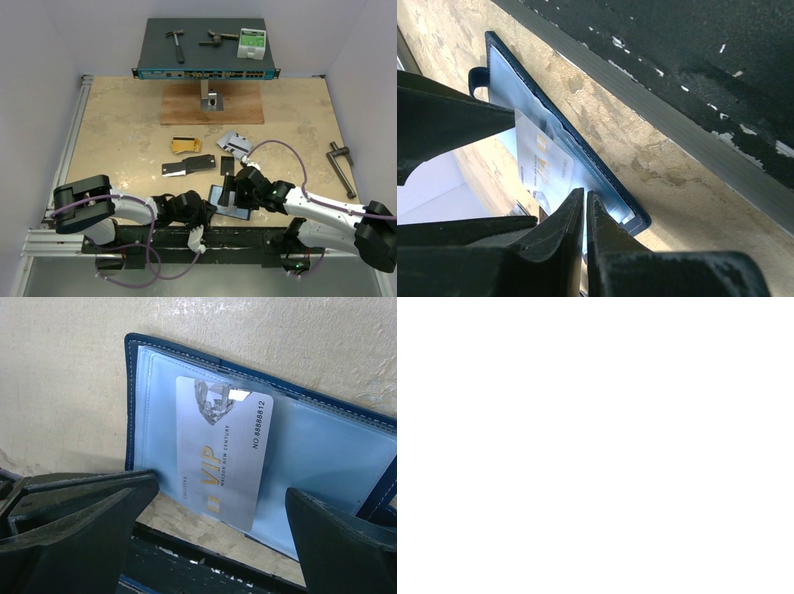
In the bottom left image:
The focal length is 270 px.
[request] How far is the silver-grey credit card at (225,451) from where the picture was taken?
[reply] 14.5cm
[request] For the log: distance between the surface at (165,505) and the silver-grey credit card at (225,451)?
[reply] 8.5cm
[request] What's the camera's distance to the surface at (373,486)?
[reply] 12.2cm
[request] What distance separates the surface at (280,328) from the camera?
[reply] 12.3cm
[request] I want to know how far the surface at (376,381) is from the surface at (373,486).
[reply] 4.9cm
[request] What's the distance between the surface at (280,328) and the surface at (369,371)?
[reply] 4.4cm
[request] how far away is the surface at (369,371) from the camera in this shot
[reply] 11.2cm
